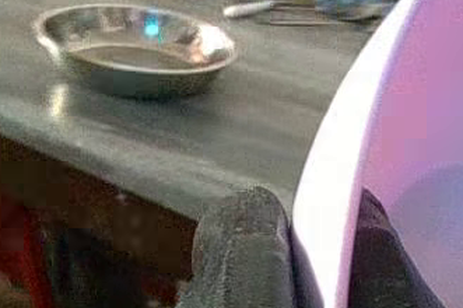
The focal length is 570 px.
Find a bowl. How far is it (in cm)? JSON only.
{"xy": [127, 51], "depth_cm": 43.0}
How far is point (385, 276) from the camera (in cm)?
6.6
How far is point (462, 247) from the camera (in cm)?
14.2
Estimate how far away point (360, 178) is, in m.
0.064
